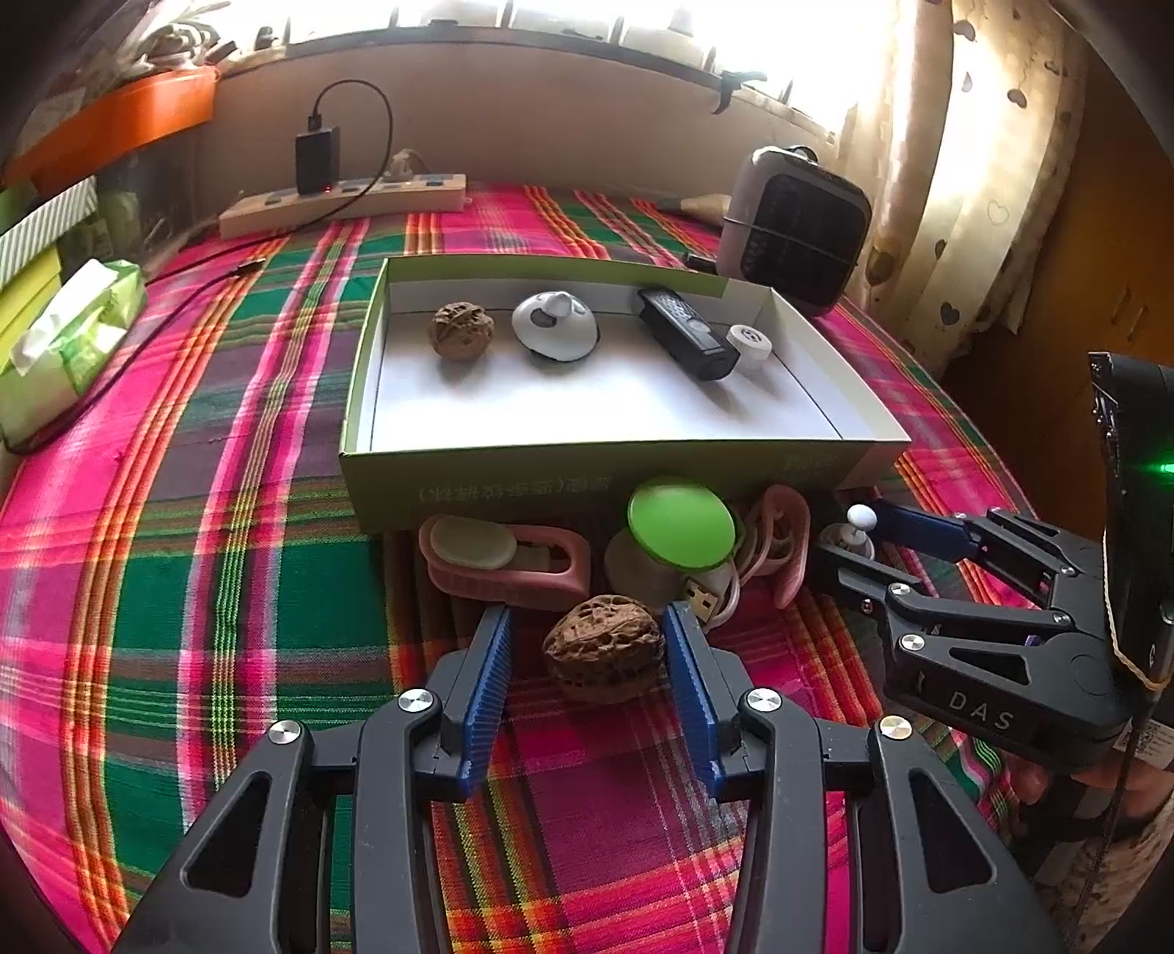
toward the black remote, the camera-relative depth direction for the pink holder at column 507, row 566: farther
The translation of the power strip at column 282, row 213 that puts it where the black remote at column 687, row 332 is, in camera coordinates, is 13.1 inches to the right, 7.1 inches down and 2.8 inches back.
Horizontally in the image, the walnut is, relative to the power strip, to the right.
Pushing the walnut to the black remote moves it, in depth from the camera, farther
The green disc at column 681, row 523 reaches the white round gadget at column 555, row 325 after moving, by the camera's directions, 1.6 inches to the left, 3.5 inches up and 3.0 inches forward.
Pushing the small white cap at column 749, row 342 to the shallow box at column 588, row 481 moves it, in depth from the camera, closer
Relative to the power strip, the shallow box at column 588, row 481 is on the right in the image.
In image terms, the vertical direction the white round gadget must move to reach the shallow box at column 588, row 481 is down.
